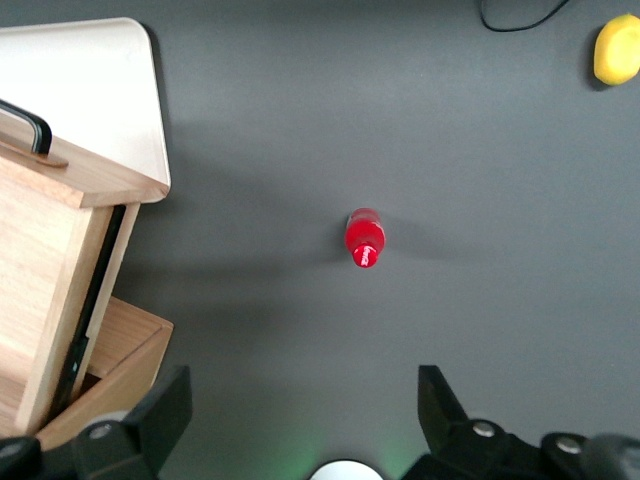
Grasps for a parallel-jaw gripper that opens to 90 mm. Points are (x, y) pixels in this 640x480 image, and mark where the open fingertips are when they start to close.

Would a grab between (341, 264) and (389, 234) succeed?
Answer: Yes

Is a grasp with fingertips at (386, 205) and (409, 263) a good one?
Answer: No

